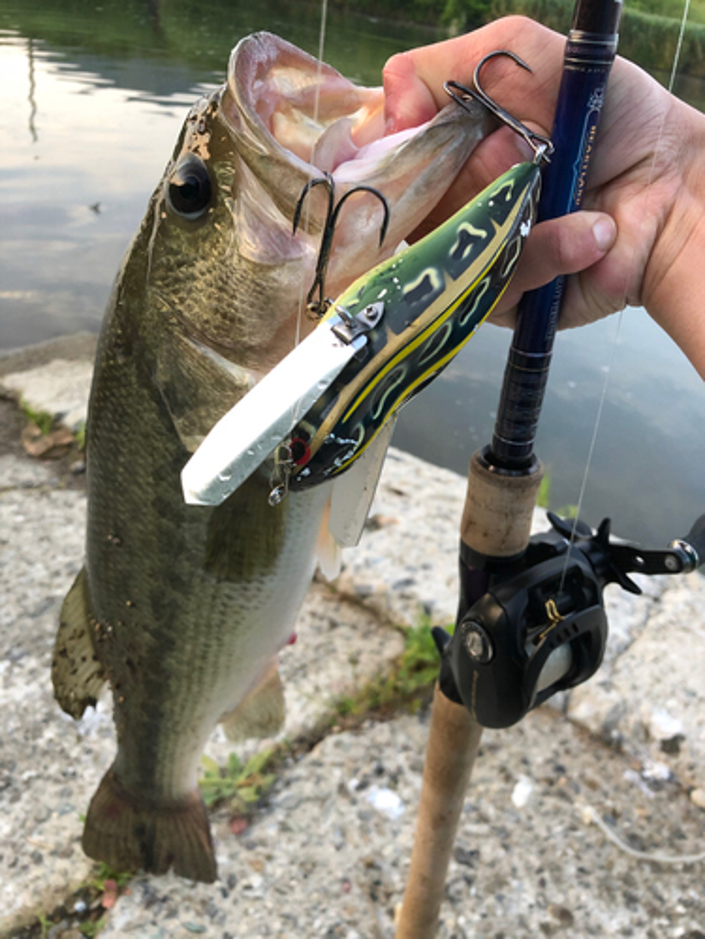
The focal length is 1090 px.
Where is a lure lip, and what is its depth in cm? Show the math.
Location: (267, 414)
Edge pixels: (185, 500), (358, 333)
Span in pixels = sqrt((358 - 185)^2 + (500 - 333)^2) = 240 px
Actual span: about 6.0 cm
Distance from the camera = focal length * actual span / span in pixels = 1090 * 6.0 / 240 = 27.2 cm
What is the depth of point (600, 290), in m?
0.40
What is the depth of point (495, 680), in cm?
39.0
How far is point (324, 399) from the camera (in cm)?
27.7
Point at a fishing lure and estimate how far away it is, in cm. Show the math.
Location: (378, 340)
Edge pixels: (217, 502), (548, 141)
Span in pixels = sqrt((548 - 217)^2 + (502 - 141)^2) = 490 px
Actual span: about 12.7 cm
Distance from the camera = focal length * actual span / span in pixels = 1090 * 12.7 / 490 = 28.3 cm
